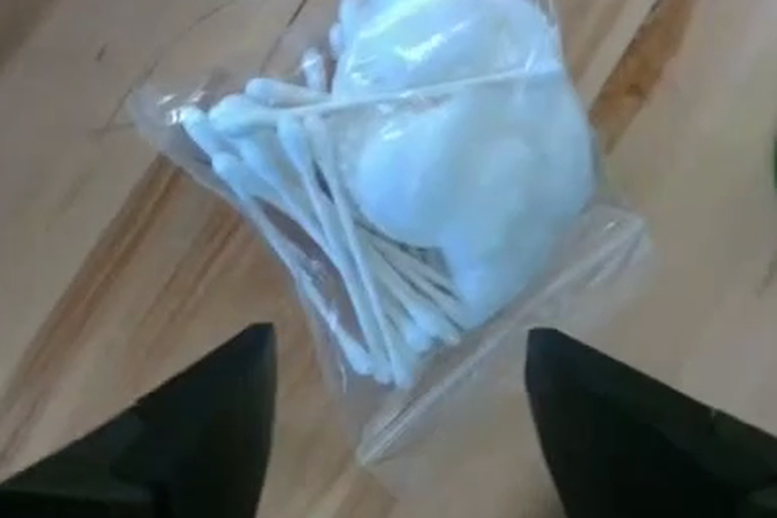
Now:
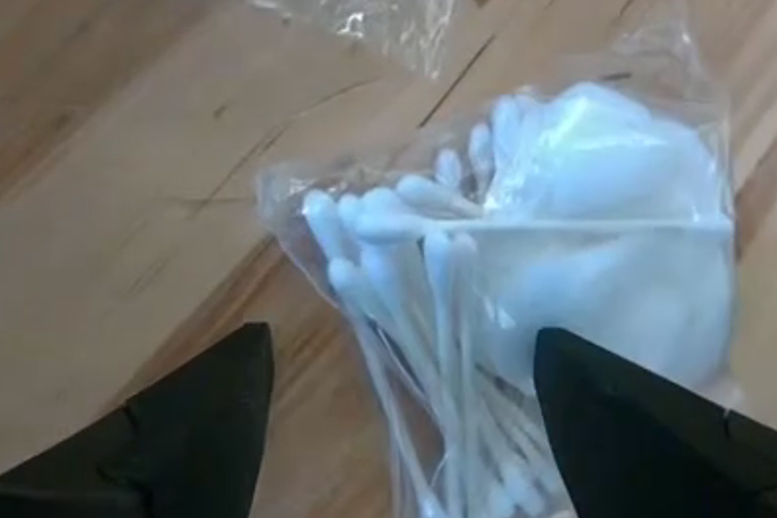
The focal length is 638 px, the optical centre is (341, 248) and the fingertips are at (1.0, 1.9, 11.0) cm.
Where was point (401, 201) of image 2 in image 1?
[249, 100]
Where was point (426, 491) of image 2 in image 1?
[345, 335]
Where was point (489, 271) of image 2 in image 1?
[342, 143]
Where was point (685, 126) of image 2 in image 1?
out of view
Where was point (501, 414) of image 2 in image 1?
[398, 263]
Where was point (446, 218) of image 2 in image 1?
[297, 106]
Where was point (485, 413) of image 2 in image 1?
[380, 261]
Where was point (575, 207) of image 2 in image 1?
[408, 77]
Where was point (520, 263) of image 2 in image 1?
[370, 133]
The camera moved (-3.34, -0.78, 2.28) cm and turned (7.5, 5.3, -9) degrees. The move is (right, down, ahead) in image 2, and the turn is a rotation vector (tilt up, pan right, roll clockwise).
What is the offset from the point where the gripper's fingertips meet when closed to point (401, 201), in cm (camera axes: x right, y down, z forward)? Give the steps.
Match in image 1: (249, 100)
Lens distortion: small
With the camera's turn undone = (249, 100) rotated by (-7.5, -5.3, 9) degrees = (209, 167)
Disparity in x = 209 - 401 = -192 px
Pixels from centre = 209 - 341 = -132 px
Depth = (focal length * move right - pixels from centre * move ahead) / disparity = (638 * (-3.34) - (-132) * 2.28) / (-192) = (-2130.92 - (-300.96)) / (-192) = -1829.96 / (-192) = 9.5 cm
Right of the camera = (x - centre x) * depth / focal length = (401 - 341) * 9.5 / 638 = 0.9 cm
Down from the camera = (y - centre y) * depth / focal length = (201 - 248) * 9.5 / 638 = -0.7 cm
From the fingertips = (right, down, depth) - fingertips = (0.9, -0.7, 9.5) - (1.0, 1.9, 11.0) = (-0.1, -2.6, -1.5) cm
Would the fingertips close on that exact spot? no
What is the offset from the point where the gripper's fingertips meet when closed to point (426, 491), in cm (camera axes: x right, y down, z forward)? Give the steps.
Match in image 1: (345, 335)
Lens distortion: small
With the camera's turn undone = (345, 335) rotated by (-7.5, -5.3, 9) degrees = (264, 417)
Disparity in x = 264 - 426 = -162 px
Pixels from centre = 264 - 341 = -77 px
Depth = (focal length * move right - pixels from centre * move ahead) / disparity = (638 * (-3.34) - (-77) * 2.28) / (-162) = (-2130.92 - (-175.56)) / (-162) = -1955.36 / (-162) = 12.1 cm
Right of the camera = (x - centre x) * depth / focal length = (426 - 341) * 12.1 / 638 = 1.6 cm
Down from the camera = (y - centre y) * depth / focal length = (491 - 248) * 12.1 / 638 = 4.6 cm
From the fingertips = (right, down, depth) - fingertips = (1.6, 4.6, 12.1) - (1.0, 1.9, 11.0) = (0.6, 2.7, 1.1) cm
Would the fingertips close on that exact spot? no
